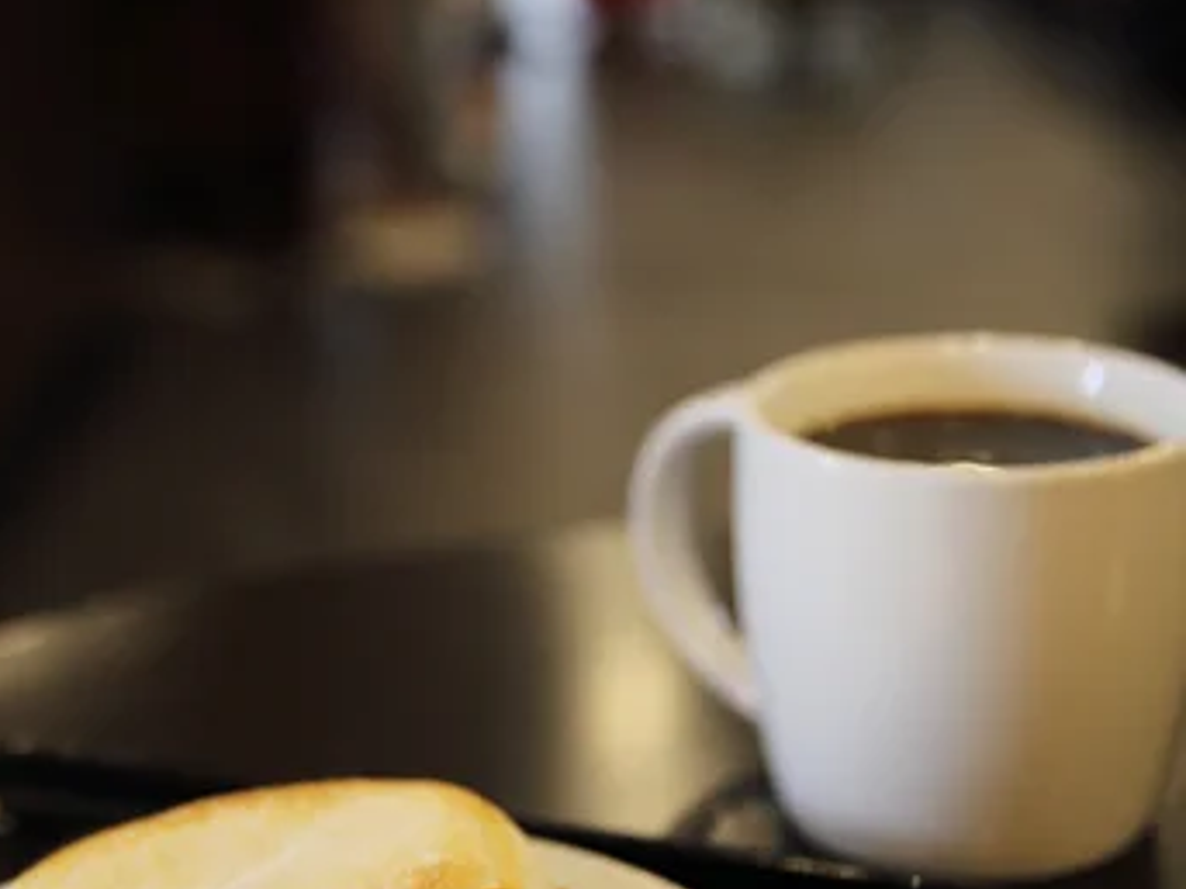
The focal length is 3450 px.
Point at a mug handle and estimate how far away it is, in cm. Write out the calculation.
Position in the image: (682, 548)
Edges: (669, 413), (734, 710)
Span in pixels = √((734 − 669)² + (710 − 413)²) = 304 px
True span ≈ 6.5 cm
Distance = focal length × true span / span in pixels = 3450 × 6.5 / 304 = 73.8 cm
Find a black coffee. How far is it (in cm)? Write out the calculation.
Position in the image: (980, 437)
Edges: (810, 434), (1146, 441)
Span in pixels = √((1146 − 810)² + (441 − 434)²) = 336 px
True span ≈ 6.9 cm
Distance = focal length × true span / span in pixels = 3450 × 6.9 / 336 = 70.8 cm
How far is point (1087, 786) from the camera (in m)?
0.67
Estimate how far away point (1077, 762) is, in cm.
66.5
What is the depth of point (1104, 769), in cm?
66.9
